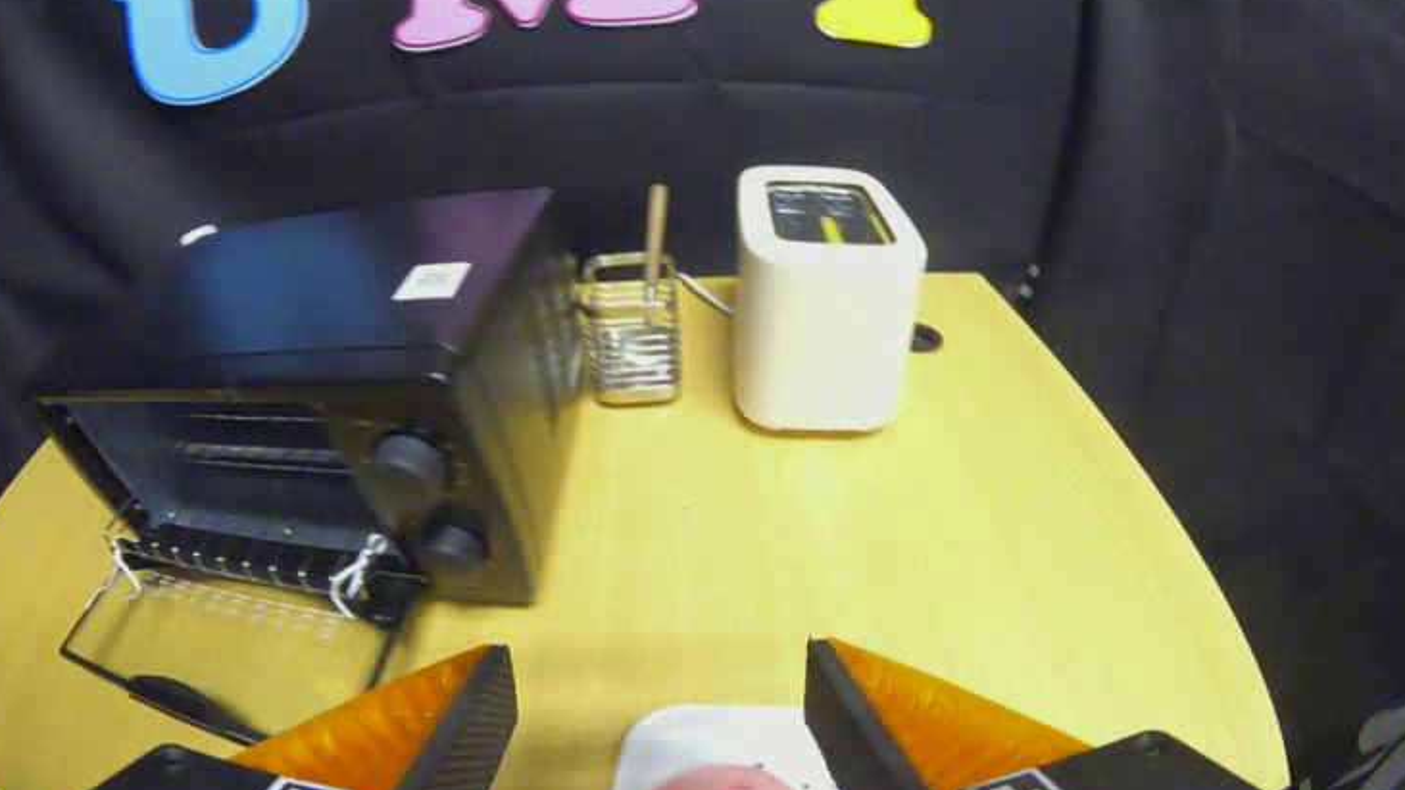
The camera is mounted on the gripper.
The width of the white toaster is 4.9 in.
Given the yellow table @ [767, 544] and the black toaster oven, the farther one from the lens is the yellow table.
